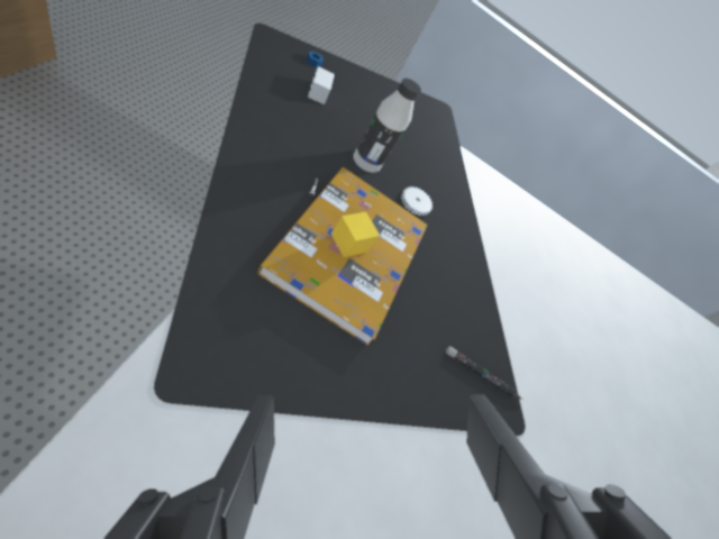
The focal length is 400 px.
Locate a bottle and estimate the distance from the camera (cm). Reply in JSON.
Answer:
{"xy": [387, 127], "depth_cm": 57.1}

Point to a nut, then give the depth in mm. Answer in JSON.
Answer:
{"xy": [315, 60], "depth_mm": 721}

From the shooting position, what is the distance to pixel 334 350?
17.55 inches

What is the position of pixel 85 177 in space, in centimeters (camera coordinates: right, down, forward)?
(-85.5, -28.6, 123.8)

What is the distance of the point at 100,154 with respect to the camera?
1.30 metres

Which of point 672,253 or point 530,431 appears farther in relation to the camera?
point 672,253

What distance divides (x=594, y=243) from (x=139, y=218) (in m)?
1.26

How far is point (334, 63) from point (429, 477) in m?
0.72

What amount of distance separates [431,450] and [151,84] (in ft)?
5.61

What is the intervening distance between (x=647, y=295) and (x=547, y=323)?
340 millimetres

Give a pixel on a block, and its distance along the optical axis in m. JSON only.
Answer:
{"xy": [321, 85], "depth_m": 0.656}

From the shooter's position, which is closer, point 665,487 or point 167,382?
point 167,382

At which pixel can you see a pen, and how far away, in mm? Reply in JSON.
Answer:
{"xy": [482, 372], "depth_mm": 507}

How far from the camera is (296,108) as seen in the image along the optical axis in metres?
0.65

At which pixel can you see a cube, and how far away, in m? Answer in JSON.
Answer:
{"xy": [355, 234], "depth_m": 0.476}

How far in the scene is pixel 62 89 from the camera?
1.37 meters

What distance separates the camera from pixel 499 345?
0.56 meters

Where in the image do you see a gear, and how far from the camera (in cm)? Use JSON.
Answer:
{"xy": [417, 201], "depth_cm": 63.7}

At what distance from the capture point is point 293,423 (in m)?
0.39

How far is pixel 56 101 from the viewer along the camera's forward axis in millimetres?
1338

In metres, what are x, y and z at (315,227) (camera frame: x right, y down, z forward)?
(-0.057, -0.054, 0.505)

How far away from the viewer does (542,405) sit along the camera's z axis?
0.53 metres

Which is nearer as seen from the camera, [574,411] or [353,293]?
[353,293]
